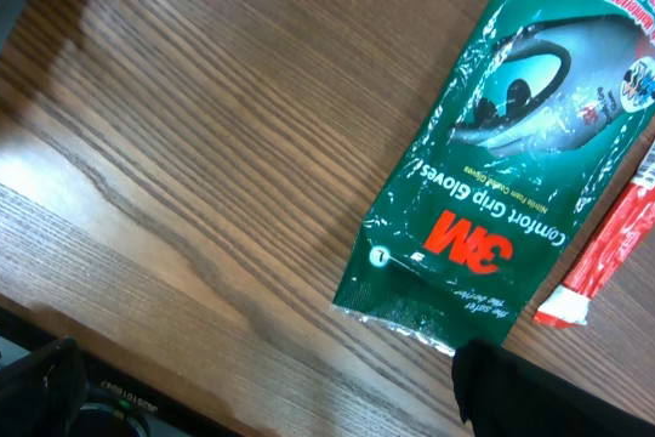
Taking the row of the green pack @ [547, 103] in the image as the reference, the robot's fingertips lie below it.
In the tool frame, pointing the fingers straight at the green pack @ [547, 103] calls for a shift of 0.165 metres right and 0.032 metres up.
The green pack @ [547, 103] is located 0.240 metres from the end effector's fingertips.
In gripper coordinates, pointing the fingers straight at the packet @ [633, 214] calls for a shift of 0.247 metres right and 0.042 metres down.
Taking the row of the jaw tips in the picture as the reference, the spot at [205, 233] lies above it.
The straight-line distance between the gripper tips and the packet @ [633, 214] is 0.305 metres.
